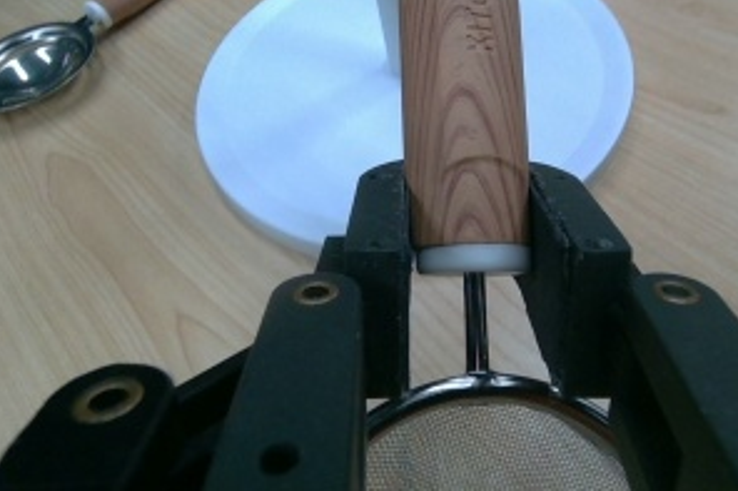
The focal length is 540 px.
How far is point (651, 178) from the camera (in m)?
0.225
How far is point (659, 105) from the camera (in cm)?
24.7
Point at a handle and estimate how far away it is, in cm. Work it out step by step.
Pixel: (462, 28)
Edges: (402, 84), (522, 80)
Size in pixels = √((522 − 402)² + (84 − 80)²) = 120 px
Actual size ≈ 2.3 cm
Distance from the camera = focal length × actual size ÷ size in pixels = 540 × 2.3 ÷ 120 = 10.3 cm
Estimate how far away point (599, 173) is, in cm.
22.8
